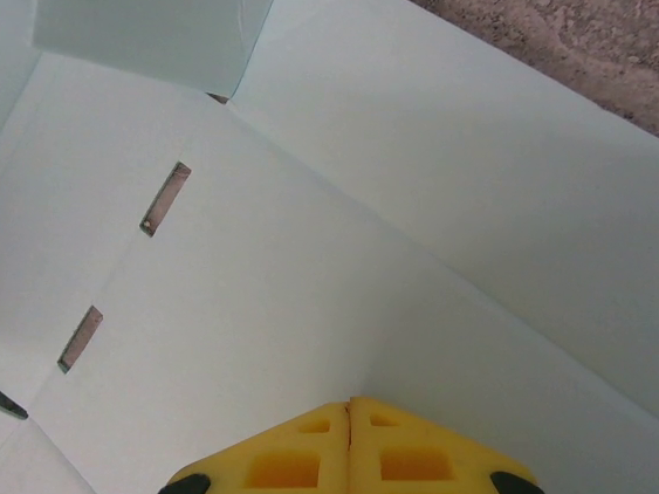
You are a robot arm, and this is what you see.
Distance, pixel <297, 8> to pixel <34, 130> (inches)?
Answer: About 3.4in.
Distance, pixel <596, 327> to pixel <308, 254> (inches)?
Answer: About 2.4in.
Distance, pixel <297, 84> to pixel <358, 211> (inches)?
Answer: About 1.3in.
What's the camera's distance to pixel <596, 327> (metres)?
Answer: About 0.084m.
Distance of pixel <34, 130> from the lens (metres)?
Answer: About 0.134m.
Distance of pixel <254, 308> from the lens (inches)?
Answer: About 4.2in.
